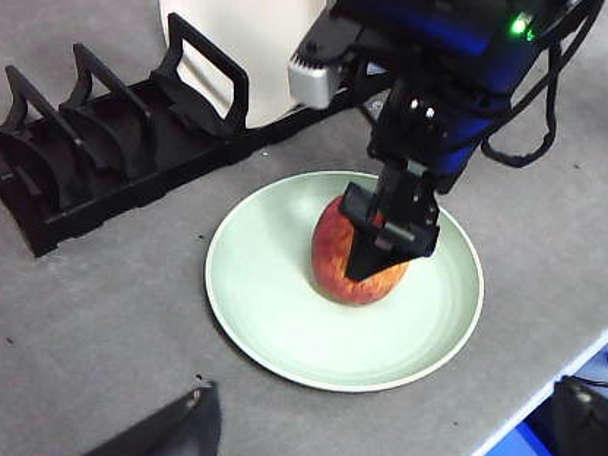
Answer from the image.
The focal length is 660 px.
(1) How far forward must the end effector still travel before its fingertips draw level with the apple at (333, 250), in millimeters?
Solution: About 303 mm.
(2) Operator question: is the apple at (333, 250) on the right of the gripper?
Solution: nope
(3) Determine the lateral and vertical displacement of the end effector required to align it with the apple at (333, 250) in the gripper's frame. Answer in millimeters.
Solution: 36 mm to the left, 73 mm down.
